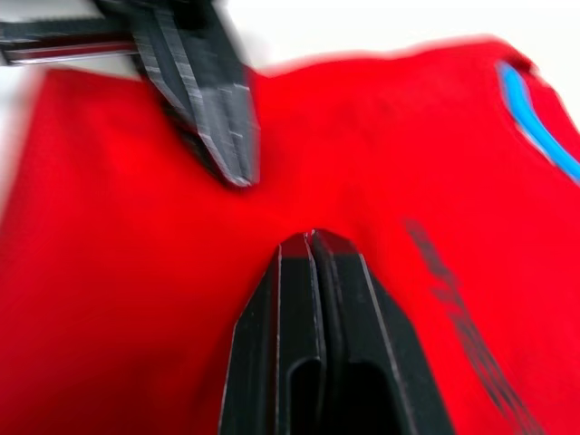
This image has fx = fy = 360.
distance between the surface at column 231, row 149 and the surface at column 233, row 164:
0.004 m
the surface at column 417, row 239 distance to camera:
0.108 m
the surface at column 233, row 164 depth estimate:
0.103 m
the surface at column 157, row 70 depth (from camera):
0.099 m
